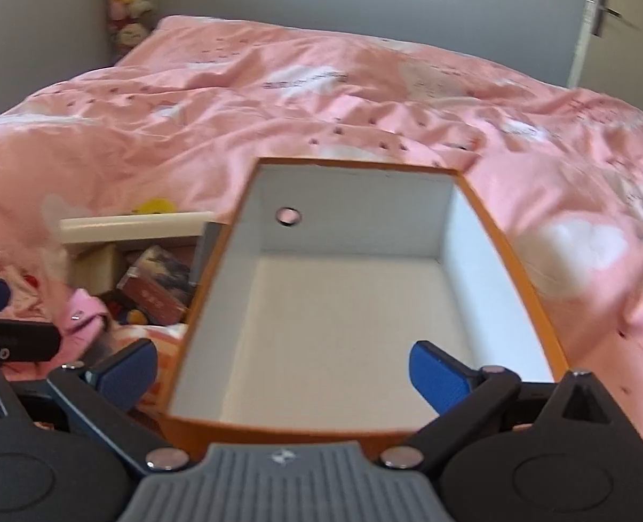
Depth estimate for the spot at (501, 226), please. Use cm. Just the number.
44.6
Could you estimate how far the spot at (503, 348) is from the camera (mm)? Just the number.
273
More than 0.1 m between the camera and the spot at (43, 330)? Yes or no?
Yes.
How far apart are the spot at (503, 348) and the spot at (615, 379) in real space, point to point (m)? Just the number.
0.113
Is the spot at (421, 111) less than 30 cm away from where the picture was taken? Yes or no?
No.
